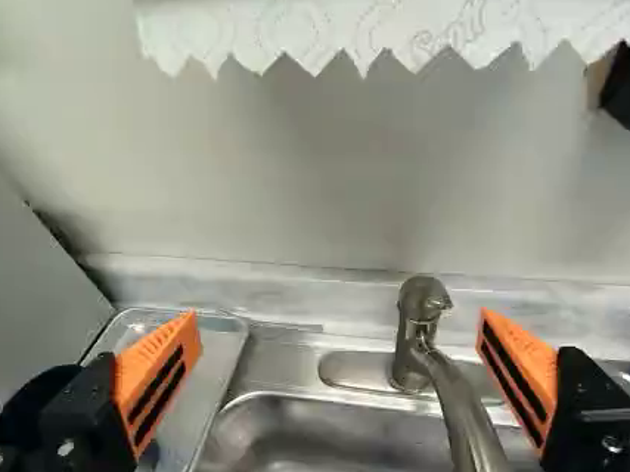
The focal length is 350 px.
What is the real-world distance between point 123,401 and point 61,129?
0.455m

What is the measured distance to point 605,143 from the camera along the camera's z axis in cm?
33.0

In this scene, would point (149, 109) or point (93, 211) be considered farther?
point (93, 211)

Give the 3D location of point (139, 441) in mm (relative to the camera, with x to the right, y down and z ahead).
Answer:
(-64, 76, 133)

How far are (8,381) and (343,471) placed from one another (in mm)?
485

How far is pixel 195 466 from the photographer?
0.428 meters

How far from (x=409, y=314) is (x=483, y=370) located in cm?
19.4

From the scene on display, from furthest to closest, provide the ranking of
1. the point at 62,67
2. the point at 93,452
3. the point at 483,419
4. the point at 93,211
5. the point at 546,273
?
1. the point at 93,211
2. the point at 546,273
3. the point at 62,67
4. the point at 483,419
5. the point at 93,452

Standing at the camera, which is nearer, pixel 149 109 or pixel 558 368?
pixel 558 368

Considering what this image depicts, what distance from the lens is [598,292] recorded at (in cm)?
44.6

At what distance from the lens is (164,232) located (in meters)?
0.552

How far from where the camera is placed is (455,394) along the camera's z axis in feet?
0.893

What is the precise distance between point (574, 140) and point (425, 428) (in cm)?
39.7

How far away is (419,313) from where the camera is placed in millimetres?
367

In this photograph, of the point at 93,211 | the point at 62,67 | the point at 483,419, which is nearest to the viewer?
the point at 483,419

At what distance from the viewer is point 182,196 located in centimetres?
49.3

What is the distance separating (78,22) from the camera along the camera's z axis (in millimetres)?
359

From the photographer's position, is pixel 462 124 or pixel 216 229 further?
pixel 216 229

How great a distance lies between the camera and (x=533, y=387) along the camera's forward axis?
12.4 centimetres

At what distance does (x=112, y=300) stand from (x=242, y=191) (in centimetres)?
36.1

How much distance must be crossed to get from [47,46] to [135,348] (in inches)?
15.51

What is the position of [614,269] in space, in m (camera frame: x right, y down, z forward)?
(0.387, 0.043, 0.432)

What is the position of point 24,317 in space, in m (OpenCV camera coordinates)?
(-0.364, 0.103, 0.459)
